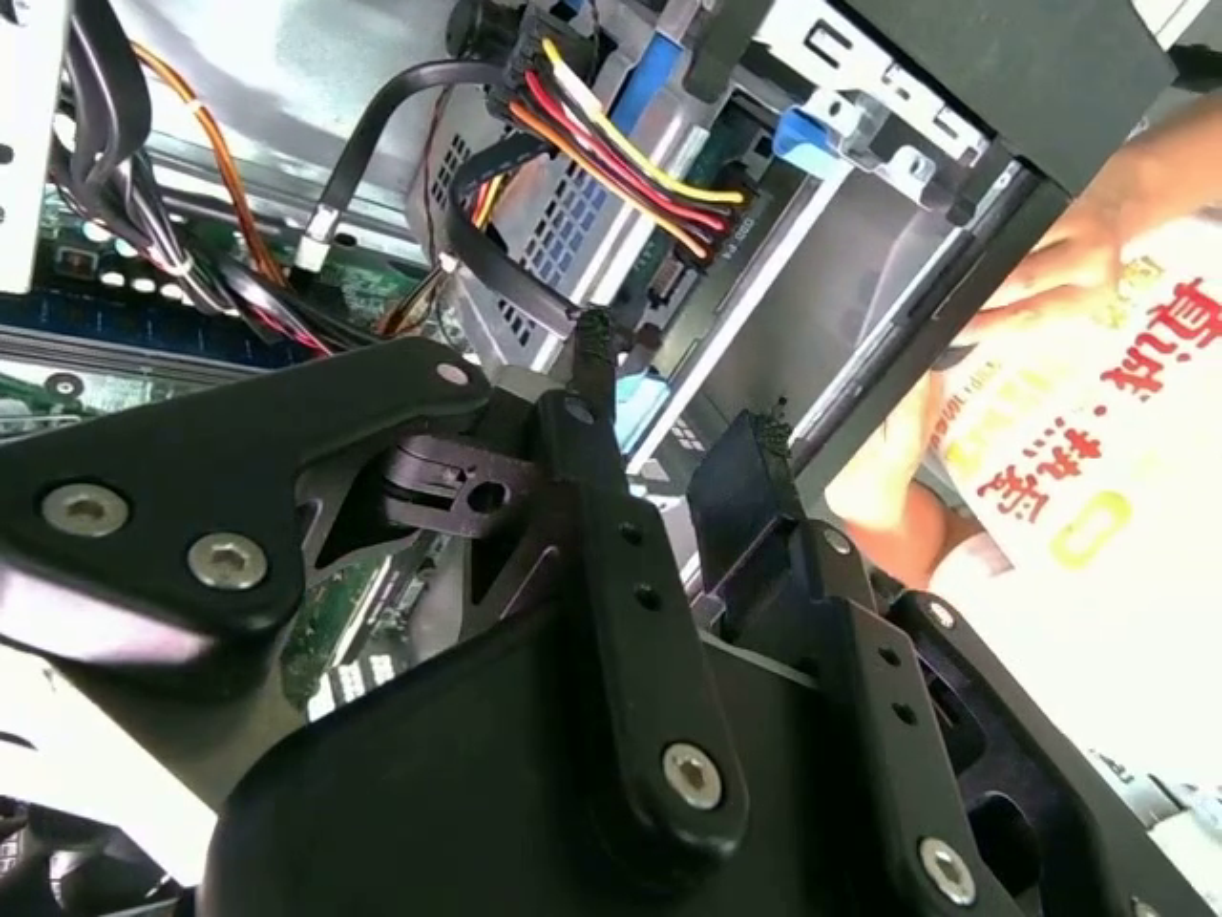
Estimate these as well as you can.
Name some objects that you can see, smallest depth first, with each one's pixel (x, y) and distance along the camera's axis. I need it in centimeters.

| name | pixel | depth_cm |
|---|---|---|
| black cable | [104, 71] | 13.5 |
| black cable | [468, 243] | 15.9 |
| multicolored wire cable | [558, 107] | 16.3 |
| green circuit board | [736, 130] | 17.5 |
| black cable | [100, 207] | 18.6 |
| black cable | [144, 193] | 18.8 |
| black cable | [358, 151] | 23.1 |
| black cable | [281, 304] | 23.6 |
| orange wire | [264, 258] | 24.3 |
| green circuit board | [361, 283] | 30.8 |
| green circuit board | [327, 610] | 35.5 |

